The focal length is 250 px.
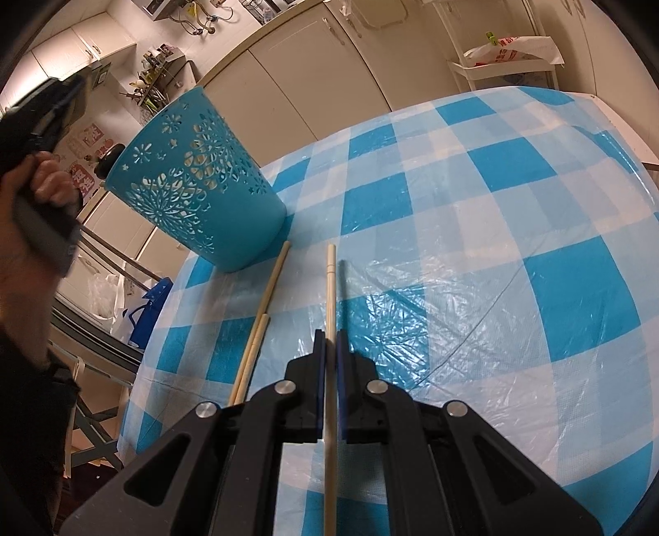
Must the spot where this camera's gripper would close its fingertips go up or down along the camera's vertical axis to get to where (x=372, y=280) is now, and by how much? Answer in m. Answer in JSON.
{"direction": "up", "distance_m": 0.034}

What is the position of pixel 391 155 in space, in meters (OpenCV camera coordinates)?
(0.057, -0.114, 0.217)

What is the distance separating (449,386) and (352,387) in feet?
0.15

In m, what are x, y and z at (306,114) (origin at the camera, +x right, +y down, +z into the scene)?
(-0.111, -0.717, 0.960)

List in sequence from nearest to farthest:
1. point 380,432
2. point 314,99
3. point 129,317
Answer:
point 380,432 < point 129,317 < point 314,99

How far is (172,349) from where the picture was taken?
0.758 ft

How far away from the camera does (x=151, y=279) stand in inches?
32.79

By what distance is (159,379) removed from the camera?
21.3 centimetres

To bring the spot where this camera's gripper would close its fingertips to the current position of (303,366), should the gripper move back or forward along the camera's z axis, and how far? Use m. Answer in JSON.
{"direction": "back", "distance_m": 0.039}

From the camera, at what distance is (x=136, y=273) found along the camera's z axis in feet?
2.55

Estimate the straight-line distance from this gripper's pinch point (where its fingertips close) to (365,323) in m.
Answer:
0.02

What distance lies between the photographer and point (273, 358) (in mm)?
155

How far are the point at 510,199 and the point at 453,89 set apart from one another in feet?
3.16

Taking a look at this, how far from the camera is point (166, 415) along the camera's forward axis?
17.6 centimetres

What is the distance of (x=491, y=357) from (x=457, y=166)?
0.469 ft

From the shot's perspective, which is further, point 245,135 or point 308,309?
point 245,135

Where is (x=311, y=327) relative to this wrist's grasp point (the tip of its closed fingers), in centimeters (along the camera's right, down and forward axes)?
(-1.4, -0.5, 2.6)

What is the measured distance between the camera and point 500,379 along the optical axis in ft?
0.27

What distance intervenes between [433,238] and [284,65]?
1070 mm

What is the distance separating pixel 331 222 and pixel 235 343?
0.405ft

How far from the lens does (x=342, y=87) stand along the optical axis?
0.82 m

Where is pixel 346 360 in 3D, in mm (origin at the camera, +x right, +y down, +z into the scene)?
(6, 33, 96)

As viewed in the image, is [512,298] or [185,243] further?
[185,243]

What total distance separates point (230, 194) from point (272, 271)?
2.93 inches

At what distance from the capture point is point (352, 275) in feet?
0.53

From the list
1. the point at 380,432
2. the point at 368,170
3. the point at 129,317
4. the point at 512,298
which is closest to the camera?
the point at 380,432
